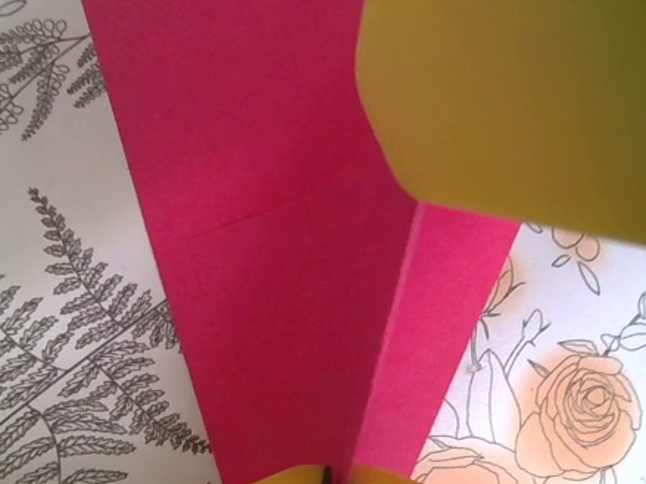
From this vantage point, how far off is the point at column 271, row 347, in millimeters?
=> 112 millimeters
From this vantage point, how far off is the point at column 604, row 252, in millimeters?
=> 138 millimeters
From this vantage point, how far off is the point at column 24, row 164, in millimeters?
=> 114 millimeters
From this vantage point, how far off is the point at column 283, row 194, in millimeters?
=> 116 millimeters
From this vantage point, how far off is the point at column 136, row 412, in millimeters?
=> 107 millimeters
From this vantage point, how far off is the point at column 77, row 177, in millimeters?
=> 116 millimeters
